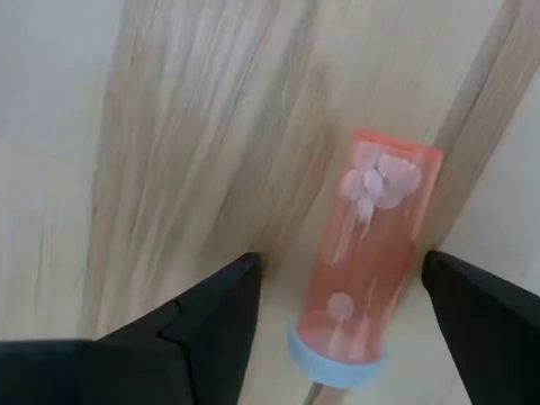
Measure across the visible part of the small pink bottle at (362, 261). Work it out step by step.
Physical span ≈ 2.4 cm
Edges: (321, 249), (405, 274)
Span in the image = √((405 - 321)² + (274 - 249)²) = 88 px
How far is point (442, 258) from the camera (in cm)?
9.8
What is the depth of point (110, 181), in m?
0.098
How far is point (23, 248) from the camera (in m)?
0.105
